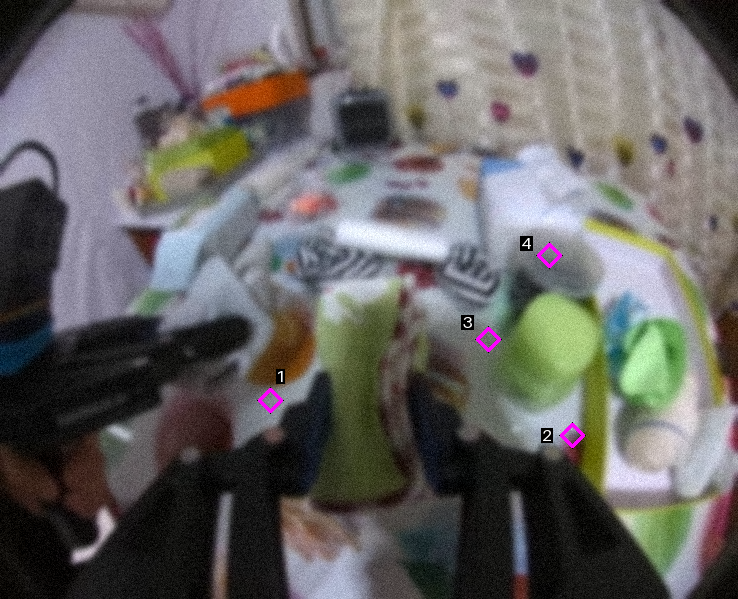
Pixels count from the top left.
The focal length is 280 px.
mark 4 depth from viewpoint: 164 mm.
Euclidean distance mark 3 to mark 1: 166 mm.
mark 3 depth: 198 mm.
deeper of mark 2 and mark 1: Mark 1.
